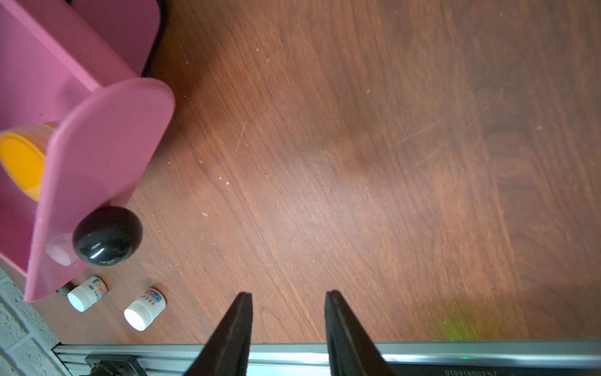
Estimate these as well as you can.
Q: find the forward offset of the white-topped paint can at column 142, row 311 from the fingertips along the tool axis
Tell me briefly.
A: 4.1 inches in the pointing direction.
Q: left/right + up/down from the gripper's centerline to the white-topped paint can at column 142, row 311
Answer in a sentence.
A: The offset is 7.4 inches to the left and 6.3 inches down.
